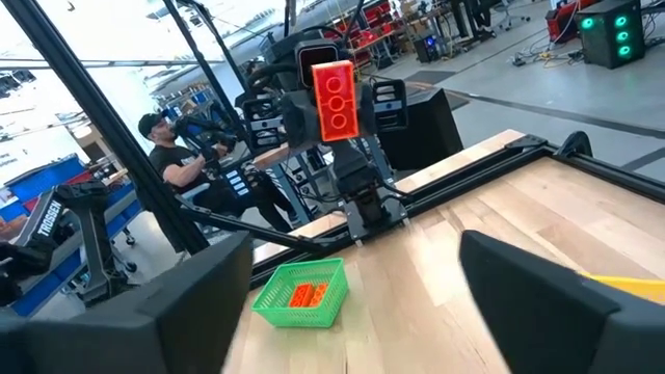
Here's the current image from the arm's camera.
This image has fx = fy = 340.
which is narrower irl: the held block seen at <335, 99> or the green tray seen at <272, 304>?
held block
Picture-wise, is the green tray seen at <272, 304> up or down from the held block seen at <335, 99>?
down
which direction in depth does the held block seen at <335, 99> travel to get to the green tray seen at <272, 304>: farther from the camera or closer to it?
farther
